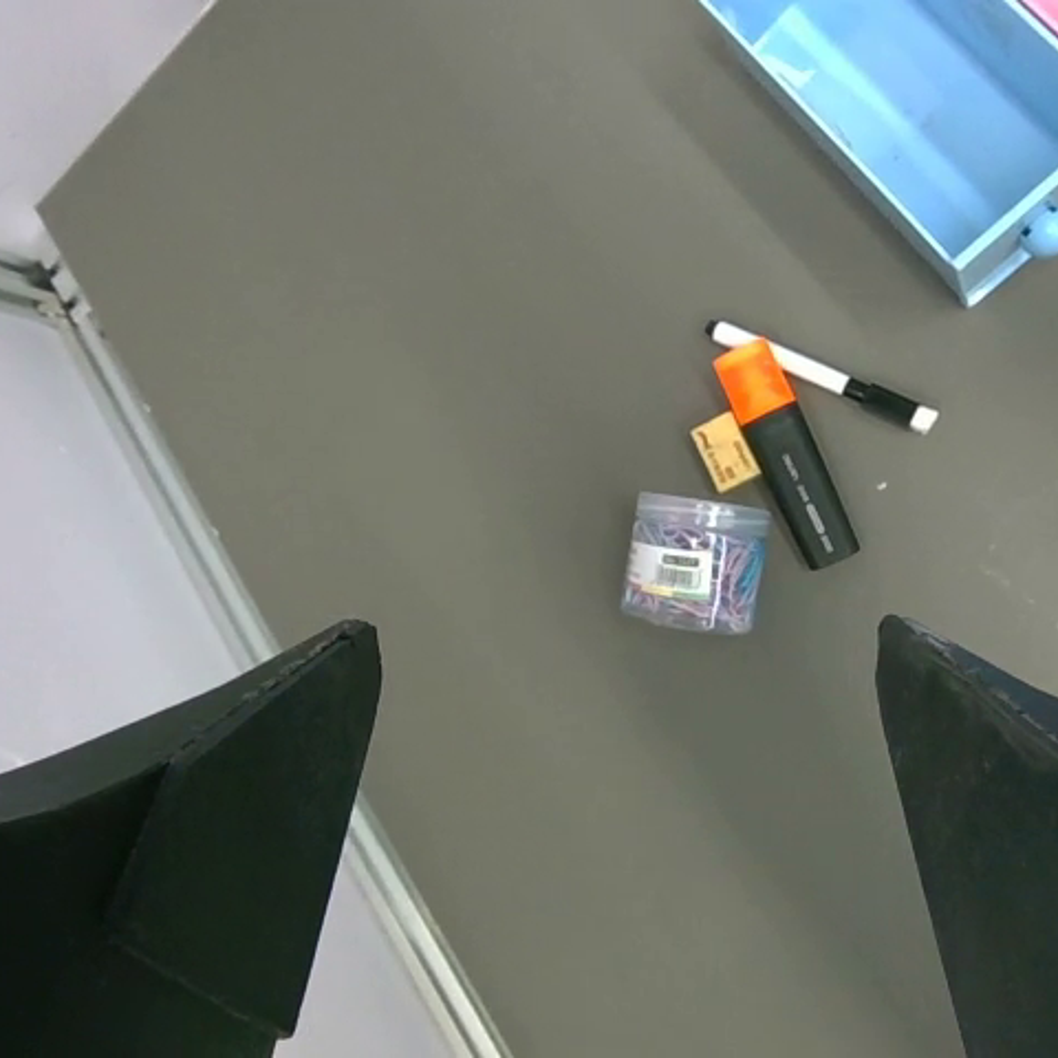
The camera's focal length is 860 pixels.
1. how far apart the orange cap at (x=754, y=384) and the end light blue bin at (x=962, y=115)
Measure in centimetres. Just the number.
14.8
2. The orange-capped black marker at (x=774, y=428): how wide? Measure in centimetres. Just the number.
2.6
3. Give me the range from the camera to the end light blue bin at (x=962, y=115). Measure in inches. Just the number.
14.7
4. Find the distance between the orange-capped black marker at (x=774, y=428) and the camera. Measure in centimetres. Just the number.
38.1
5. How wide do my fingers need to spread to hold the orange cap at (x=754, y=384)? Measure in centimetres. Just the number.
2.6
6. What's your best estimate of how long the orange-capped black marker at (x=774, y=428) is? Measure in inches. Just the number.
4.1
